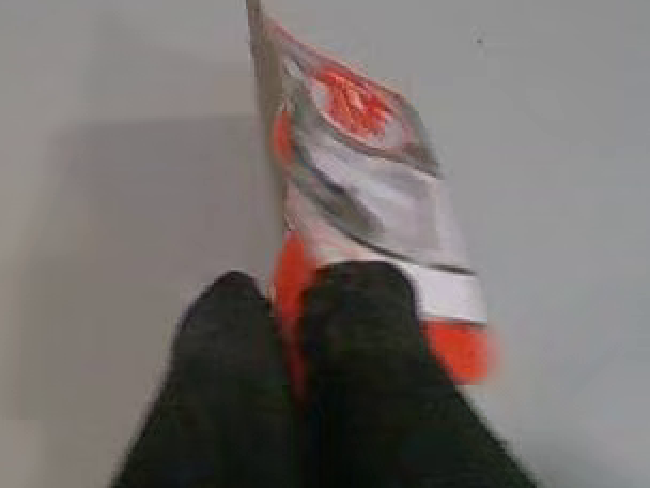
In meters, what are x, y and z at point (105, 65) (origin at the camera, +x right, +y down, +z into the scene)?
(-0.054, -0.043, 0.209)

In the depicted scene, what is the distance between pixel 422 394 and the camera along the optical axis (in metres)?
0.072

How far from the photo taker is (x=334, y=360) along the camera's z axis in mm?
78

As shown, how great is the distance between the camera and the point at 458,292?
13.3 centimetres

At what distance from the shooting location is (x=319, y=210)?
0.432ft

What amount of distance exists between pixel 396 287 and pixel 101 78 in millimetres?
137

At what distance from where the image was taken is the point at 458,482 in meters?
0.064

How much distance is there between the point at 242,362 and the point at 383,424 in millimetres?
13

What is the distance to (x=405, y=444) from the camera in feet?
0.221

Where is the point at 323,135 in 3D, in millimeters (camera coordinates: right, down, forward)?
(0, -18, 145)

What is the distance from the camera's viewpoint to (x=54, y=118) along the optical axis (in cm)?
19.4

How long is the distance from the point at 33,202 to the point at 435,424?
0.422 ft

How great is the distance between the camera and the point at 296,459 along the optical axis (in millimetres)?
68

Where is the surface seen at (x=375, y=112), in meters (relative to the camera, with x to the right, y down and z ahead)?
(0.009, -0.023, 0.159)

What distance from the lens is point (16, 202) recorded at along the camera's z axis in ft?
0.575
